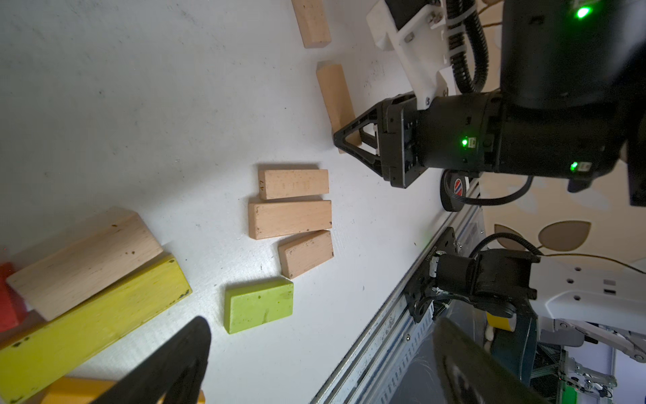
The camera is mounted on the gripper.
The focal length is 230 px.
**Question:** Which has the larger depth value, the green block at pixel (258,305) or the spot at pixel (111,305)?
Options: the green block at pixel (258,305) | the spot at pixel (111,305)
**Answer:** the green block at pixel (258,305)

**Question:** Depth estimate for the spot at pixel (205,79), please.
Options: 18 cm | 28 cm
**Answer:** 18 cm

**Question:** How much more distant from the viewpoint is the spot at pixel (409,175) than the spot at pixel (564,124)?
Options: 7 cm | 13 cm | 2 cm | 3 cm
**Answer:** 7 cm

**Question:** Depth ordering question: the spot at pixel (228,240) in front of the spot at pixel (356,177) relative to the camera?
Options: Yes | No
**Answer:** Yes

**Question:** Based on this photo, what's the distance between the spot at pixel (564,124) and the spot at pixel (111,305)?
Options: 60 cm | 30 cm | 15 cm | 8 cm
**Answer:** 30 cm

